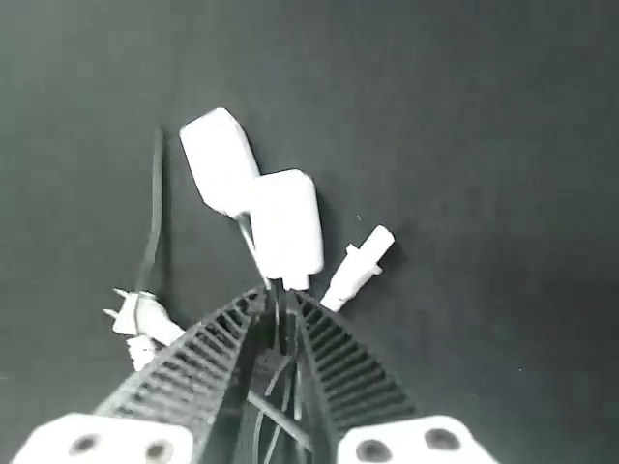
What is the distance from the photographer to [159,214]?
261 mm

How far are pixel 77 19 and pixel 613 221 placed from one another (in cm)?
34.5

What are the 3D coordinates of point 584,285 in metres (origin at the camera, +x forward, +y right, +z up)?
(0.191, 0.122, -0.026)

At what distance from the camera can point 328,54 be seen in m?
0.244

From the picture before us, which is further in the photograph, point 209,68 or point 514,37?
point 209,68

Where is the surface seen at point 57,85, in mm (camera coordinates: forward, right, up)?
(304, -170, 96)

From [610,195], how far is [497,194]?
0.046m

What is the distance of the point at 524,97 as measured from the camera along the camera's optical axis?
21.0 centimetres

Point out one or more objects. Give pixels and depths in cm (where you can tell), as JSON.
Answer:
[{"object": "thin black cord", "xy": [157, 203]}, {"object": "white rectangular socket block", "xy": [288, 228], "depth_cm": 21.9}]

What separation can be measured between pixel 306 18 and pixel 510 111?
123 mm

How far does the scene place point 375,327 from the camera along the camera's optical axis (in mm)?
215

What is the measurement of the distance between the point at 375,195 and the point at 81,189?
18.8 centimetres

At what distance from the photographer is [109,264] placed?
0.878 ft

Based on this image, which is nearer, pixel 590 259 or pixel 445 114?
pixel 590 259

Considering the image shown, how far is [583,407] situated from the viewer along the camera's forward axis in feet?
0.606

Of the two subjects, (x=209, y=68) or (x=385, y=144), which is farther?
(x=209, y=68)

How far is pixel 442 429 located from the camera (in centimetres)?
7.8

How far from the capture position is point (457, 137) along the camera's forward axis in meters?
0.216
